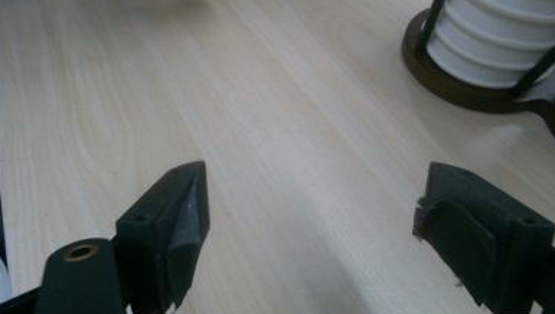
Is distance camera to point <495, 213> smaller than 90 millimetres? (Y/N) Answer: Y
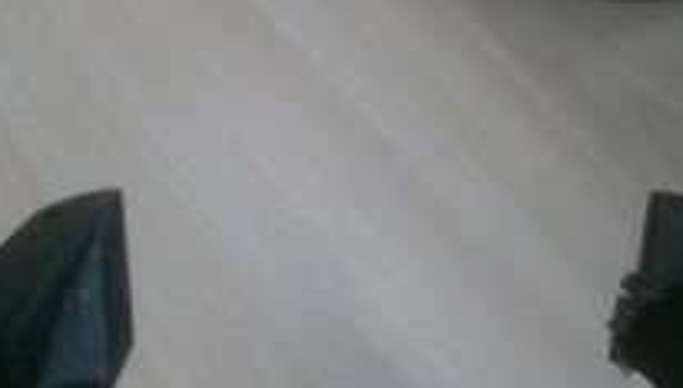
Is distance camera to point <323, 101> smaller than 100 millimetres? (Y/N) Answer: N
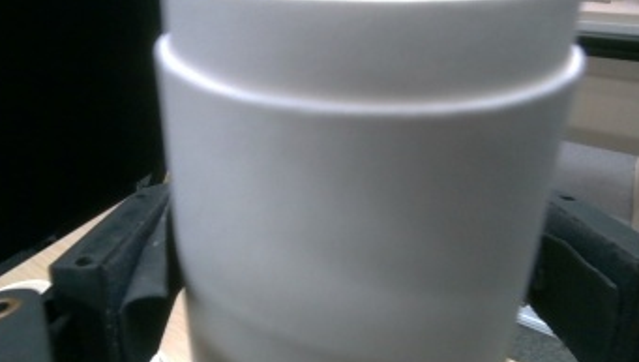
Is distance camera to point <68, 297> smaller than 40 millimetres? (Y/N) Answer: N
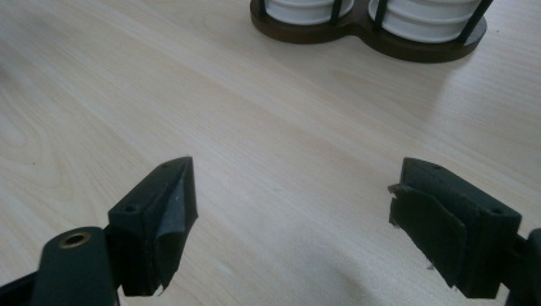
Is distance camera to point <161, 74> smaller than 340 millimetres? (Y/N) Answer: Y
